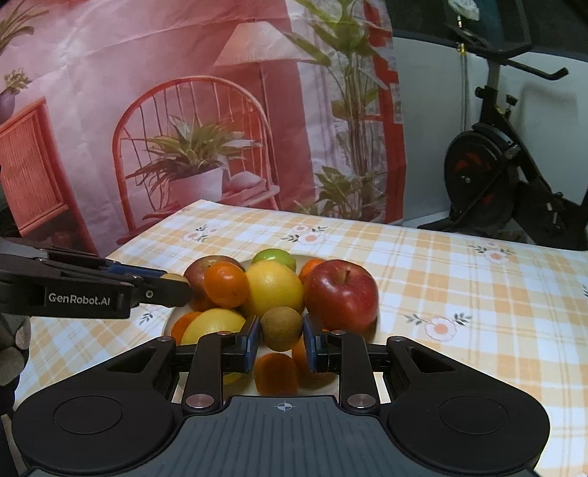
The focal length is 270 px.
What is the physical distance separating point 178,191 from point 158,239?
20.9 centimetres

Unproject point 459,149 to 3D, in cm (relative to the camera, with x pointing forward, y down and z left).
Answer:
(101.6, -50.4, -83.8)

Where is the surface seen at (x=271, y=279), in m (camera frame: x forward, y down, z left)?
(0.227, 0.019, 0.008)

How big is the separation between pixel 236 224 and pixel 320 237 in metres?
0.166

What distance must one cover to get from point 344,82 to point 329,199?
371 mm

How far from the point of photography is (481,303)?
223mm

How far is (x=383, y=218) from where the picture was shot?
3.115 feet

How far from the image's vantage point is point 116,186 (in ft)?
1.860

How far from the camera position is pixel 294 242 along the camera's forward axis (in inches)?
15.31

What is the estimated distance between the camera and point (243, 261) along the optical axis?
370 millimetres

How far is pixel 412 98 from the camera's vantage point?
105.5 centimetres

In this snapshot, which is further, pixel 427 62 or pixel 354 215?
pixel 427 62

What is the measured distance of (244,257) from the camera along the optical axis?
0.377 m

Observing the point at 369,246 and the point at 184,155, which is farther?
the point at 184,155

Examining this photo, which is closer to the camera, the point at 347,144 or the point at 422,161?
the point at 347,144

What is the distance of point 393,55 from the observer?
676mm

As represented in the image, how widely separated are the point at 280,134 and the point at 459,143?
36.25 inches

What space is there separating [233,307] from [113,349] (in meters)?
0.170

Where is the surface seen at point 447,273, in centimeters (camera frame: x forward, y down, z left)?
(27.4, 2.0, -19.1)

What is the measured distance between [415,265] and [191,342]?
258 millimetres

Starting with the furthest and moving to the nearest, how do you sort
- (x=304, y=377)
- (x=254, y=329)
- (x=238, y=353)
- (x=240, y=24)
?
(x=240, y=24)
(x=304, y=377)
(x=254, y=329)
(x=238, y=353)

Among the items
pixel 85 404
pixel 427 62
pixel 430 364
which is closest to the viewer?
pixel 85 404

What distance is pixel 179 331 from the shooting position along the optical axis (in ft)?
0.729
